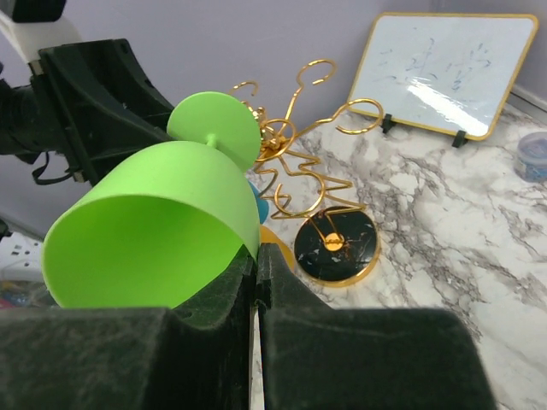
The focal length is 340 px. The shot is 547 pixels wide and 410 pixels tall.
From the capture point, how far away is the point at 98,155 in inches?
9.97

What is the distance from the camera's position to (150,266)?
6.74 inches

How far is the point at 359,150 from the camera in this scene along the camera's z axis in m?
0.714

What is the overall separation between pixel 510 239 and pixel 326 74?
49.8 centimetres

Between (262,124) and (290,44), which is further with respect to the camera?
(290,44)

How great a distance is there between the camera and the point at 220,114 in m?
0.258

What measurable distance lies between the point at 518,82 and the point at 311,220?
0.475 m

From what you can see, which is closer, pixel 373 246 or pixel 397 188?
pixel 373 246

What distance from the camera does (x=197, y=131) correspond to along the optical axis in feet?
0.861

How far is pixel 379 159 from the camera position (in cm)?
67.9

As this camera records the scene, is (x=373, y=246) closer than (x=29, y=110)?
No

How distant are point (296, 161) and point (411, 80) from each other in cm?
28.7

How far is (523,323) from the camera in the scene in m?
0.440

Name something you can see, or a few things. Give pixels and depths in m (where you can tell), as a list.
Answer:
- wine glass rack (342, 256)
- white board (444, 73): 0.623 m

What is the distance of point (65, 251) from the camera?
136 mm

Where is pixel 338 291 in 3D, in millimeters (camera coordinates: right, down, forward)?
(106, 143, 566)

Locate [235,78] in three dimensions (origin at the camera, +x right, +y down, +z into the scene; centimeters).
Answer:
(-8.2, -26.5, 69.3)

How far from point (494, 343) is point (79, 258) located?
1.656 ft
